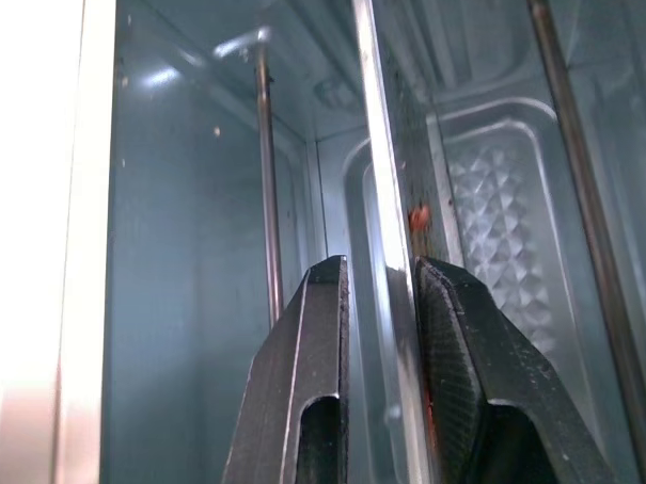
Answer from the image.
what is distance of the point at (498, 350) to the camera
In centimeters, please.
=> 6.5
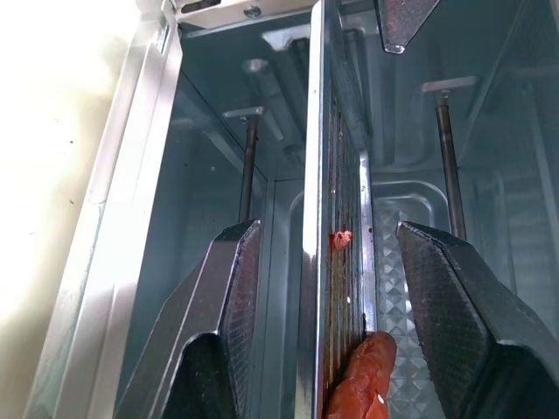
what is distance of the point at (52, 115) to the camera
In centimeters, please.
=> 12.8
